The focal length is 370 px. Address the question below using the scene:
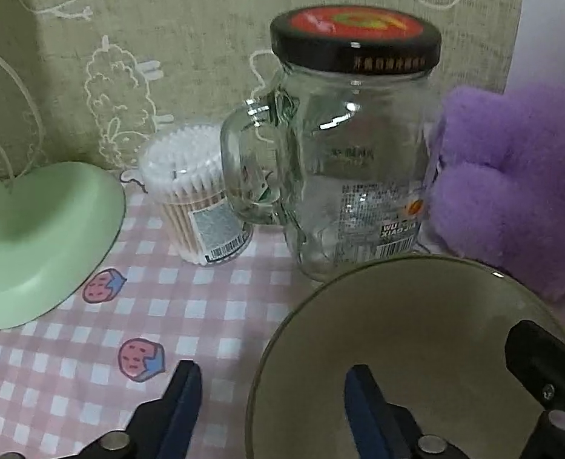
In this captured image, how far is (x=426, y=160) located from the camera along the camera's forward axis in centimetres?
16.2

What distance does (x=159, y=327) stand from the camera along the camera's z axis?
0.202 meters

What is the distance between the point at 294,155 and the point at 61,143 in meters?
0.262

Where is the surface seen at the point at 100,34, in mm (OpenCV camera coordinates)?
(-132, -149, 226)

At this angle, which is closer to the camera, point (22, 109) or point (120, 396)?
point (120, 396)

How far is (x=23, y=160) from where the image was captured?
1.043ft

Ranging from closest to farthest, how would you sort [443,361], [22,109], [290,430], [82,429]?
1. [290,430]
2. [443,361]
3. [82,429]
4. [22,109]

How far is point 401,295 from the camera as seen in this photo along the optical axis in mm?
137

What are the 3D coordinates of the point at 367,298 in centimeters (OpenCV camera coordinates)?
(3.2, 2.6, 13.6)

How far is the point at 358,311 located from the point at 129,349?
135 millimetres

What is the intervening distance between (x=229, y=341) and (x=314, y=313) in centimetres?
8.3

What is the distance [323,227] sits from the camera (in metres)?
0.185

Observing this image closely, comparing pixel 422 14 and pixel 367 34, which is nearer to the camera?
pixel 367 34

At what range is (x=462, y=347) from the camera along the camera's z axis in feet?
0.434

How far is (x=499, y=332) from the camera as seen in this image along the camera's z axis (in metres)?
0.125

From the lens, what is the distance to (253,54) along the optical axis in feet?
0.764

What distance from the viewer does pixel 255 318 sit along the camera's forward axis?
0.202 metres

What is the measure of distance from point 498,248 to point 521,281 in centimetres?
3.1

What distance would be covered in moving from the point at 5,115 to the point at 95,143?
10.9 centimetres

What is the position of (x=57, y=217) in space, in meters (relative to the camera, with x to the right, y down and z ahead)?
(-0.170, -0.014, 0.246)

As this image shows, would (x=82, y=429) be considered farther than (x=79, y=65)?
No

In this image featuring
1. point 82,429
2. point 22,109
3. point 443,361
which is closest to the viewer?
point 443,361

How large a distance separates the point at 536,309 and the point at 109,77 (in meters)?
0.309
